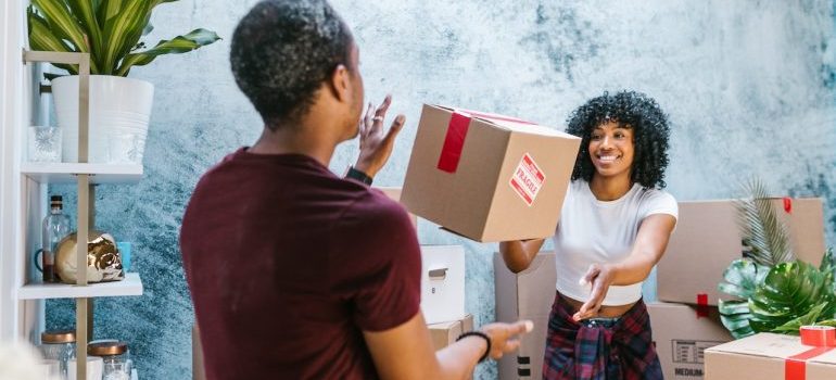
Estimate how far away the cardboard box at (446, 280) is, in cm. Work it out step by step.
Edges: (442, 245), (444, 322)
Real span: about 26.2 cm
Apparent span = sqrt((444 - 442)^2 + (322 - 245)^2) = 77 px
Focal length: about 760 px
Depth = focal length * real span / apparent span = 760 * 26.2 / 77 = 258.6 cm
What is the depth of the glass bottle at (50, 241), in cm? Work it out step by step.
Edges: (56, 194), (53, 282)
Real span: about 22.7 cm
Apparent span = sqrt((56 - 53)^2 + (282 - 194)^2) = 88 px
Depth = focal length * real span / apparent span = 760 * 22.7 / 88 = 196.0 cm
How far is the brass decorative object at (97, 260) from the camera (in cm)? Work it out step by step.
Edges: (54, 258), (121, 258)
Real span: about 16.5 cm
Apparent span = 121 - 54 = 67 px
Depth = focal length * real span / apparent span = 760 * 16.5 / 67 = 187.2 cm
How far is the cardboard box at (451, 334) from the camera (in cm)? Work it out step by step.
Edges: (431, 337), (474, 326)
Real span: about 14.3 cm
Apparent span = sqrt((474 - 431)^2 + (337 - 326)^2) = 44 px
Depth = focal length * real span / apparent span = 760 * 14.3 / 44 = 247.0 cm
